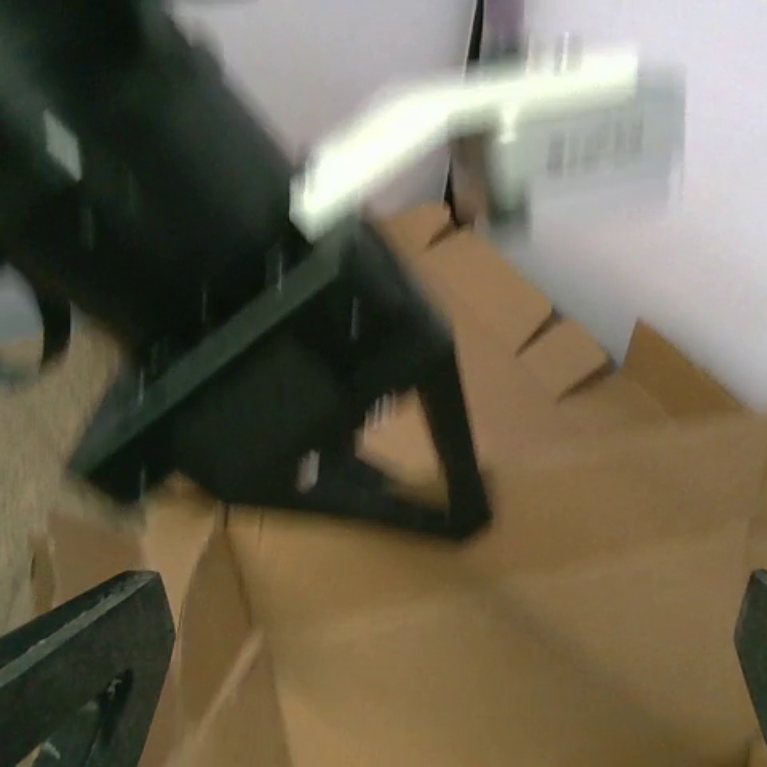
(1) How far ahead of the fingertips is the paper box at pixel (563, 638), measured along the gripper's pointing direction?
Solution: 8.9cm.
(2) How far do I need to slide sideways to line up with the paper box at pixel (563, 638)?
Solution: 3.9cm to the right.
